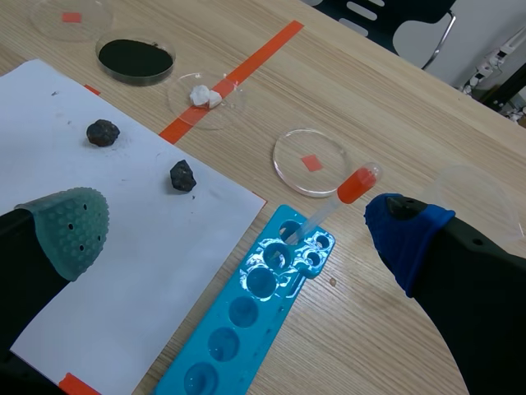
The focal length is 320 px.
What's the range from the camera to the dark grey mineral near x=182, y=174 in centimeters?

29.9 cm.

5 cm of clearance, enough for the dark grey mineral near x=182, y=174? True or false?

True.

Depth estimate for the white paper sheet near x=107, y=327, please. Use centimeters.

23.8 cm.

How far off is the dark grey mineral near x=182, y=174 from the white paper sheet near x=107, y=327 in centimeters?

13.8 cm.

